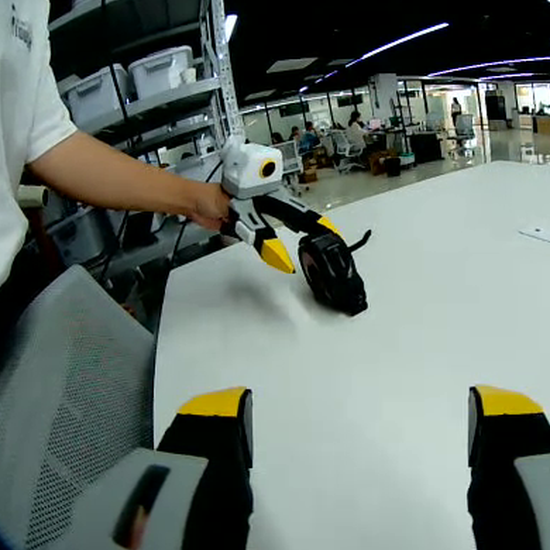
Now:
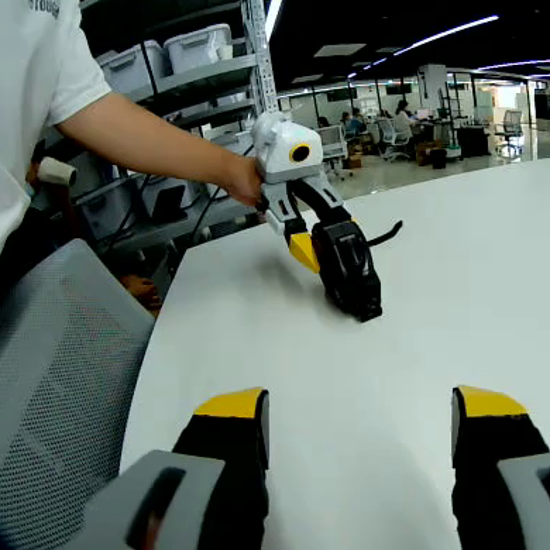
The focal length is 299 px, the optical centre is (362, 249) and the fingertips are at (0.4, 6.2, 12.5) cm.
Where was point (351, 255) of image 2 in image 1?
[338, 261]
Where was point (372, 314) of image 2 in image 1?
[359, 308]
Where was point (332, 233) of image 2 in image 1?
[319, 244]
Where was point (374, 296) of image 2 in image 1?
[360, 294]
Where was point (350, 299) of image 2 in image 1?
[340, 297]
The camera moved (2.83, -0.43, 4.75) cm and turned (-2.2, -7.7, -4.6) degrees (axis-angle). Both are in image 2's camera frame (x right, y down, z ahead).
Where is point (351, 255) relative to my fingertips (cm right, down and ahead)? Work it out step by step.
Same point in image 1: (338, 261)
Lens distortion: small
Without the rotation = (338, 261) rotated by (2.2, 7.7, 4.6) degrees = (378, 249)
Disparity in x = 378 − 351 = 27 px
Pixels from centre = 378 − 362 = 16 px
Depth = (focal length × move right − pixels from centre × move ahead) ÷ disparity = (299 × 2.83 − 16 × 4.75) ÷ 27 = (846.17 − 76) ÷ 27 = 770.17 ÷ 27 = 28.5 cm
Right of the camera = (x − centre x) × depth ÷ focal length = (351 − 362) × 28.5 ÷ 299 = -1.0 cm
Down from the camera = (y − centre y) × depth ÷ focal length = (255 − 249) × 28.5 ÷ 299 = 0.6 cm
From the fingertips = (right, down, depth) − fingertips = (-1.0, 0.6, 28.5) − (0.4, 6.2, 12.5) = (-1.4, -5.6, 16.0) cm
Between the fingers? no
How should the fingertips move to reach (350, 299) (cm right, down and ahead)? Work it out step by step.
Same point in image 1: (340, 297)
Lens distortion: small
Without the rotation = (340, 297) rotated by (2.2, 7.7, 4.6) degrees = (377, 285)
Disparity in x = 377 − 350 = 27 px
Pixels from centre = 377 − 362 = 15 px
Depth = (focal length × move right − pixels from centre × move ahead) ÷ disparity = (299 × 2.83 − 15 × 4.75) ÷ 27 = (846.17 − 71.25) ÷ 27 = 774.92 ÷ 27 = 28.7 cm
Right of the camera = (x − centre x) × depth ÷ focal length = (350 − 362) × 28.7 ÷ 299 = -1.2 cm
Down from the camera = (y − centre y) × depth ÷ focal length = (299 − 249) × 28.7 ÷ 299 = 4.8 cm
From the fingertips = (right, down, depth) − fingertips = (-1.2, 4.8, 28.7) − (0.4, 6.2, 12.5) = (-1.6, -1.4, 16.2) cm
Between the fingers? no
